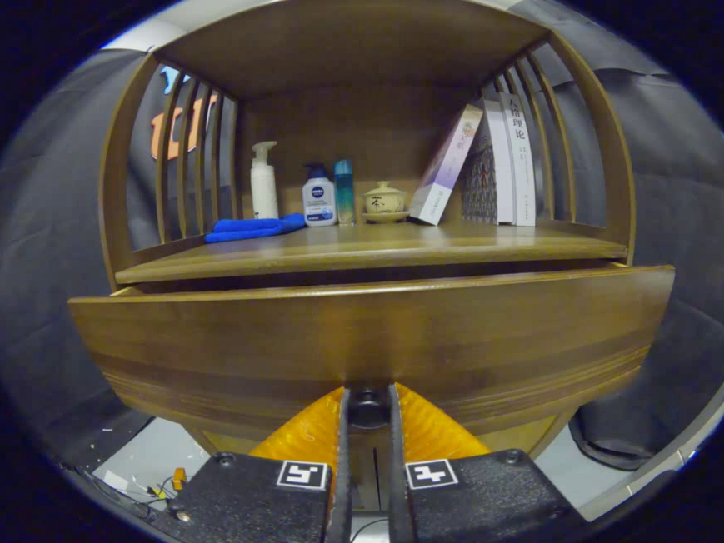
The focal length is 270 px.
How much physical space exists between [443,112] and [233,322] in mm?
566

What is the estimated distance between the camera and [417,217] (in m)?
0.376

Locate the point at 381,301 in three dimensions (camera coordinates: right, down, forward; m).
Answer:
(0.010, 0.016, 0.128)

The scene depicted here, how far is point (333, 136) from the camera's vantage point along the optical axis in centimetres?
47.7

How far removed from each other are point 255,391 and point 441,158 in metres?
0.398

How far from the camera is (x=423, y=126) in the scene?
0.457 metres

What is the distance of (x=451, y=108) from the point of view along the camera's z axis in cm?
43.7

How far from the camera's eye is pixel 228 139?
0.454 m

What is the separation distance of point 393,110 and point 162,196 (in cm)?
45.7

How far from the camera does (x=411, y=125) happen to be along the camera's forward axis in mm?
459

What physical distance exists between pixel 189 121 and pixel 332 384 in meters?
0.472

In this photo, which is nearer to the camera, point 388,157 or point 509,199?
point 509,199

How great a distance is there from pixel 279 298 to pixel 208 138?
0.467 meters

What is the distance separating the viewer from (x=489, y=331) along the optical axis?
0.431ft

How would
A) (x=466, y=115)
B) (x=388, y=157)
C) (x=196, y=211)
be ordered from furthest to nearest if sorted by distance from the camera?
1. (x=388, y=157)
2. (x=196, y=211)
3. (x=466, y=115)

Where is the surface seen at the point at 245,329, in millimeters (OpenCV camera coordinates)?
(-66, 37, 138)

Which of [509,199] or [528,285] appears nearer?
[528,285]

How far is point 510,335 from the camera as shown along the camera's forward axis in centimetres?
13.2

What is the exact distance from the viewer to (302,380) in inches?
5.72

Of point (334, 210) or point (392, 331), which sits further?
point (334, 210)

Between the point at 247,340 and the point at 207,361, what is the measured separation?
1.83 inches

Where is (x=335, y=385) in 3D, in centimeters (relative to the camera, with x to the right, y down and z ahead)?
(-1.6, 7.7, 14.5)

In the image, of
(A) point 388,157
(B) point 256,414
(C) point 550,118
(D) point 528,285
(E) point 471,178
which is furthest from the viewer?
(A) point 388,157
